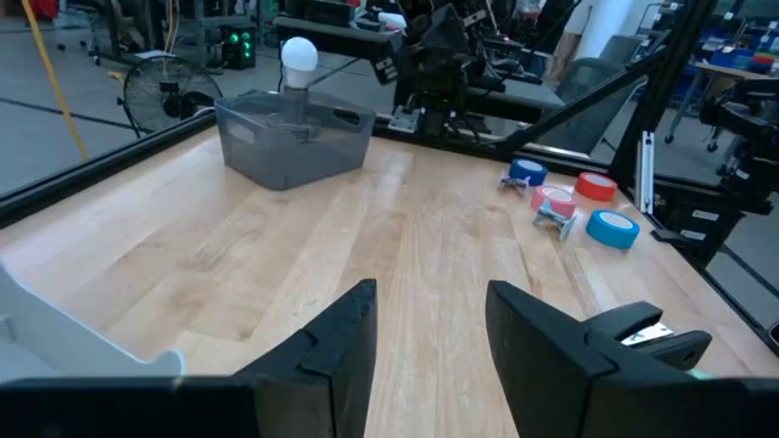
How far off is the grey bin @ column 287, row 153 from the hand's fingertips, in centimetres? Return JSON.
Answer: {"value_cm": 40.5}
